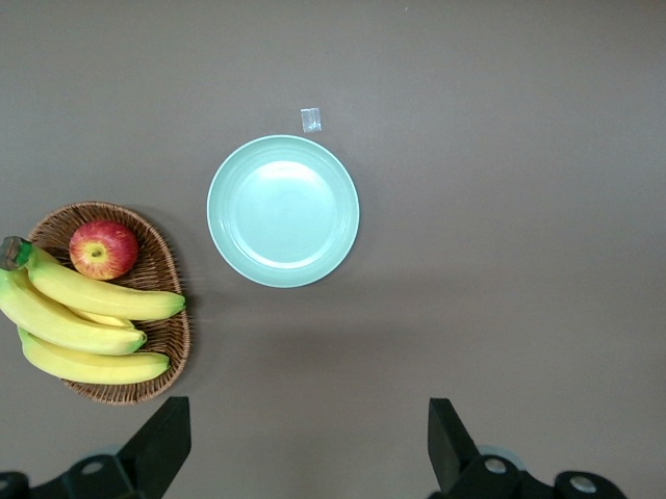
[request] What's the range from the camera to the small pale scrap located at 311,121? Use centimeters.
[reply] The small pale scrap located at 311,121 lies at roughly 52.9 cm from the camera.
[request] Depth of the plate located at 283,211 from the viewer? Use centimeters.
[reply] The plate located at 283,211 is at a depth of 54.1 cm.
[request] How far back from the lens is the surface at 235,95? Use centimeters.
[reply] In camera coordinates, the surface at 235,95 has a depth of 52.5 cm.
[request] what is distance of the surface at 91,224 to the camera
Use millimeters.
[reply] The estimated depth of the surface at 91,224 from the camera is 487 mm.
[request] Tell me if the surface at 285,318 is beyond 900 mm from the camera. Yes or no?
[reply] No
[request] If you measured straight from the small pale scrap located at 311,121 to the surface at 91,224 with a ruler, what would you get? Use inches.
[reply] Between the small pale scrap located at 311,121 and the surface at 91,224, the distance is 11.9 in.
